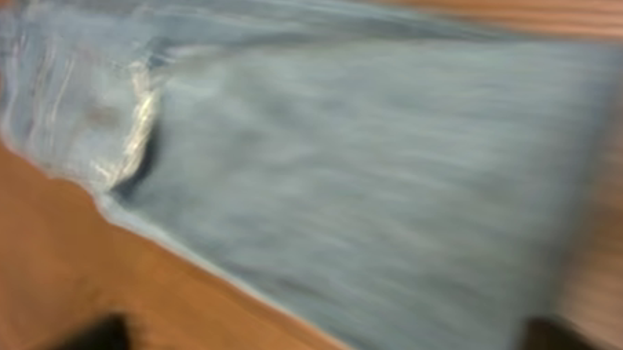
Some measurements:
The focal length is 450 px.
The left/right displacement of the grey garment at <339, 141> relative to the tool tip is 8 mm to the right.
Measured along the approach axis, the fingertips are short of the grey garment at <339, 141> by 192 mm.
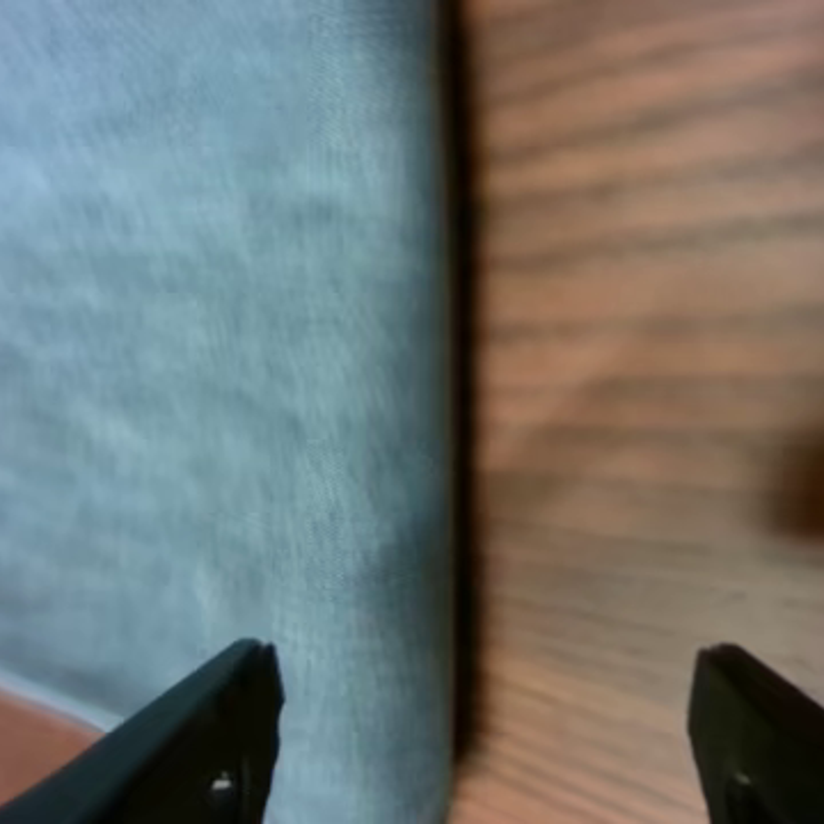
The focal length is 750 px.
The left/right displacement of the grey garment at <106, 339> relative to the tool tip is 88 mm to the left.
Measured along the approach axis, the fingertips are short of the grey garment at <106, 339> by 89 mm.
